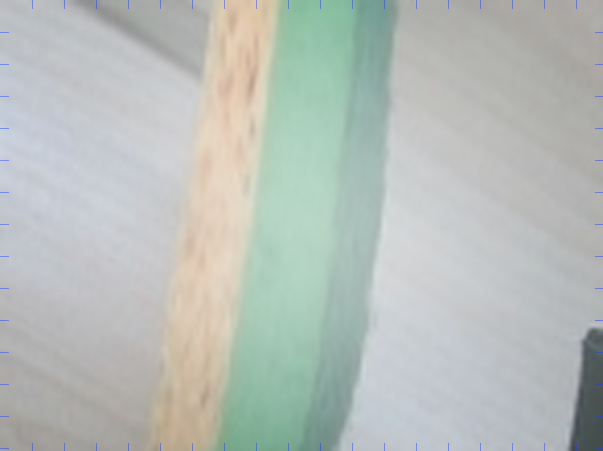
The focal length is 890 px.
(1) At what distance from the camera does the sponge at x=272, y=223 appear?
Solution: 14.0 cm
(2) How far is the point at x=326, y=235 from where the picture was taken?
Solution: 14.2 cm
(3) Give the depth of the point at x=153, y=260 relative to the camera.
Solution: 21.2 cm
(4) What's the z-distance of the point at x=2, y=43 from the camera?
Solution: 21.8 cm
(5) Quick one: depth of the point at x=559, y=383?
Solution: 22.2 cm
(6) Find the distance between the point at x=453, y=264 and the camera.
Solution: 22.5 cm
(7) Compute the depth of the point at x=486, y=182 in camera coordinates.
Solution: 23.2 cm
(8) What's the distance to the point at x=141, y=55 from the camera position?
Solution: 22.4 cm
